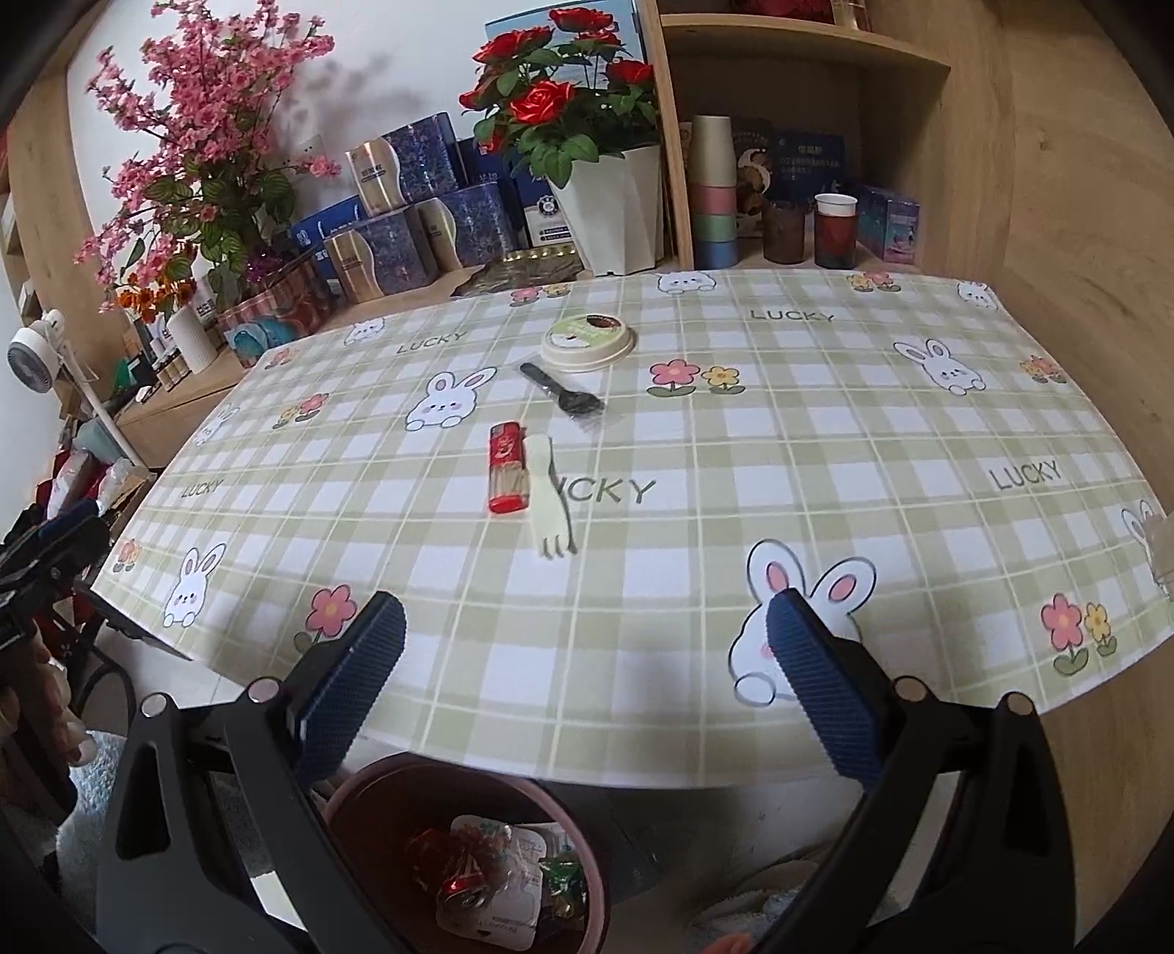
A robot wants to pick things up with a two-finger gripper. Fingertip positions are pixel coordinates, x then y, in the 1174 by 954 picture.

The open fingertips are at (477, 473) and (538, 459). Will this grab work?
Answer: Yes

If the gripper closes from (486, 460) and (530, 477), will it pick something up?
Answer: No

